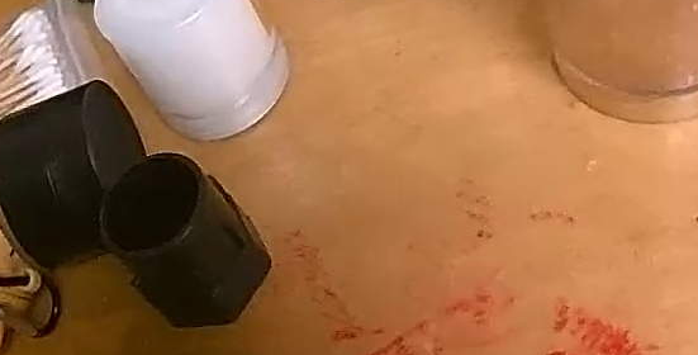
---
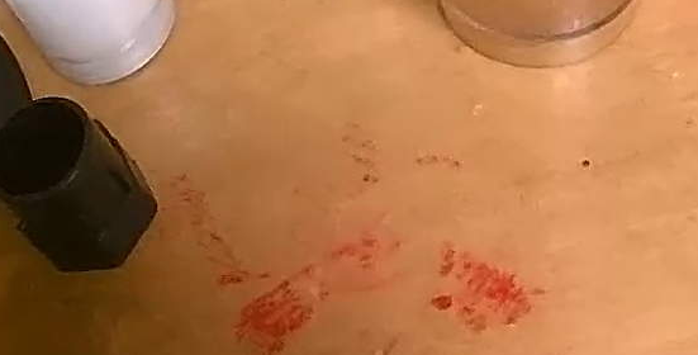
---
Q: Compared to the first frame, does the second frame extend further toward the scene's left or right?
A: right
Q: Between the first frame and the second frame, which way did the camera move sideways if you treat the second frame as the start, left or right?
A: left
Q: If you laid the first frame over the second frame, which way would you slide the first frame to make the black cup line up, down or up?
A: up
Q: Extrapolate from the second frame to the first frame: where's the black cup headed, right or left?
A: right
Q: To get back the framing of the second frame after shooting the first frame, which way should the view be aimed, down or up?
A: down
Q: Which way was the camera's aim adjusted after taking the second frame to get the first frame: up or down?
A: up
